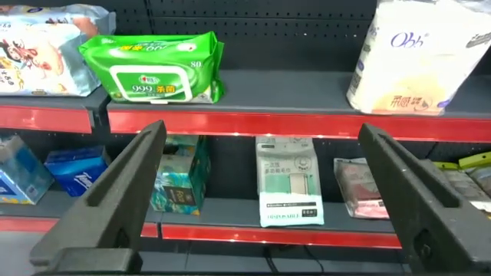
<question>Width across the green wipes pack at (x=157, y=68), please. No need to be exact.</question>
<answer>103 mm</answer>
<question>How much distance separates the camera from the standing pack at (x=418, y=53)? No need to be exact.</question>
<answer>348 mm</answer>
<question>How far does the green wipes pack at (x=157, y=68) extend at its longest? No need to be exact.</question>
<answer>186 mm</answer>
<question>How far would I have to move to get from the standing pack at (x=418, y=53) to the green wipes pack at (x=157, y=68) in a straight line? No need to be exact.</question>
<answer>363 mm</answer>
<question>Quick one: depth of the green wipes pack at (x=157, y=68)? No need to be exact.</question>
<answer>364 mm</answer>
